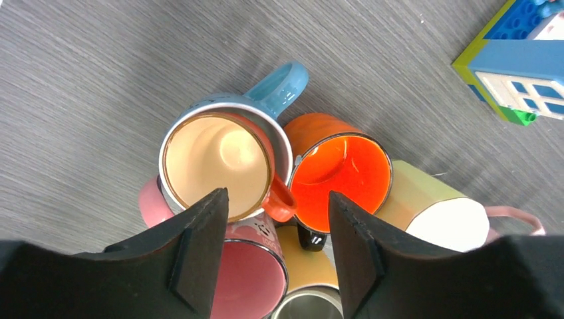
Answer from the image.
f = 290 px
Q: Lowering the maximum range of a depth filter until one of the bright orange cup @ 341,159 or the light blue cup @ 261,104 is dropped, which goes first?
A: The bright orange cup
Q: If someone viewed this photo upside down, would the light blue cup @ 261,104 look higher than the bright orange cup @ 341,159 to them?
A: No
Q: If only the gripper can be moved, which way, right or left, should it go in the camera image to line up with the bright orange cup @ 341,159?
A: Right
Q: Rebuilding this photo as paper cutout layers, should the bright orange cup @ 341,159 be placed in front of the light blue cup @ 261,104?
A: No
